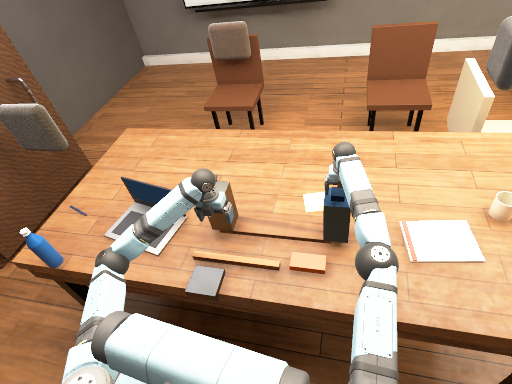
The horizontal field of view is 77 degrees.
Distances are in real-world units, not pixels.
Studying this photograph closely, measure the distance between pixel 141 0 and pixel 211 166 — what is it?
3.929m

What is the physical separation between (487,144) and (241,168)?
127.8 centimetres

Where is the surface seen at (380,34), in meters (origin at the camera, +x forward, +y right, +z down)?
(2.620, 1.011, -1.279)

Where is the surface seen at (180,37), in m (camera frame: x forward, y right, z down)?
(4.780, -1.118, -2.288)

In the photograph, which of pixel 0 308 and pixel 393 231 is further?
pixel 0 308

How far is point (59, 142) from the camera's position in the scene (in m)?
2.201

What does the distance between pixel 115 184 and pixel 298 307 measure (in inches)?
49.80

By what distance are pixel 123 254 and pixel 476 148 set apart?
67.43 inches

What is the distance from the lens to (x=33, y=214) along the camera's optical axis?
270.1 centimetres

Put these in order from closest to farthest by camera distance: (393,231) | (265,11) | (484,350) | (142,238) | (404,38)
(142,238) < (484,350) < (393,231) < (404,38) < (265,11)

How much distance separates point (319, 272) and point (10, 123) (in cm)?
221.2

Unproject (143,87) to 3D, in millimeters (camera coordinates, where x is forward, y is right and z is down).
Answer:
(4585, -1598, -1485)

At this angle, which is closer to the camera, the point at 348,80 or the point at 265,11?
the point at 348,80

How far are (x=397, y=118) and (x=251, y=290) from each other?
2.642 metres

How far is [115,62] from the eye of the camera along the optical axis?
451.6cm

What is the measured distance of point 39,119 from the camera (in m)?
2.063

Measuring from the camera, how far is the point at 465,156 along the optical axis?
5.289ft

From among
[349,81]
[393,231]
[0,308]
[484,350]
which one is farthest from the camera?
[349,81]

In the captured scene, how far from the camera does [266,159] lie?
1823mm

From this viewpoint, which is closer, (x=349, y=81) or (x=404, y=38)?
(x=404, y=38)

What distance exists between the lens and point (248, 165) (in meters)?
1.808

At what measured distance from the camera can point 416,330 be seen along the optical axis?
1.113 m

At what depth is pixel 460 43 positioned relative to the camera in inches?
154.91
